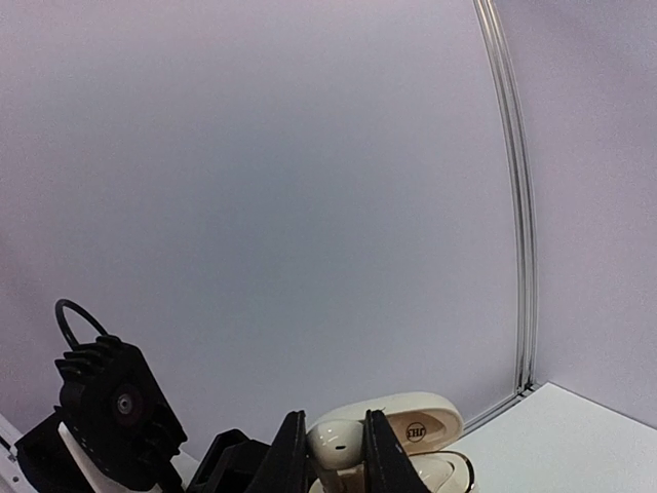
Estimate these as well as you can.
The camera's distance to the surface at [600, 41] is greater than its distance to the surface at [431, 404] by 0.273m.
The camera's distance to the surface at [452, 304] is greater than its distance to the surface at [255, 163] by 0.140m.
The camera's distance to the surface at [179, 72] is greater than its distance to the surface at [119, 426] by 0.299m.
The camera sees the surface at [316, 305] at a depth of 0.489m.
